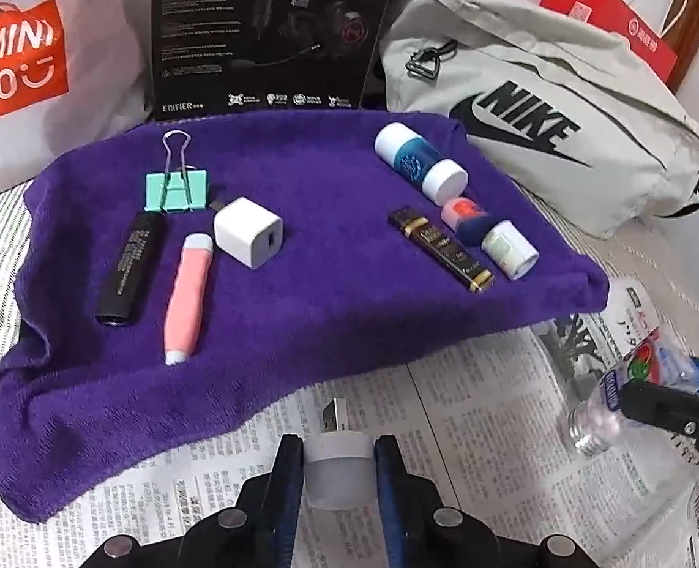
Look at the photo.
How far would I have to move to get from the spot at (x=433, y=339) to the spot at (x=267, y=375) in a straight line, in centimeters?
8.5 centimeters.

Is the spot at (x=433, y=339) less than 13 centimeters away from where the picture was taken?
No.

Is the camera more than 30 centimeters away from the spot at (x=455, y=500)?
No.

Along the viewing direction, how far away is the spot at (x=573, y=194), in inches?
12.7 inches.

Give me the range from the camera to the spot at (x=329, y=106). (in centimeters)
36.7 centimeters.

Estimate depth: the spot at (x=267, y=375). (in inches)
5.7 inches.

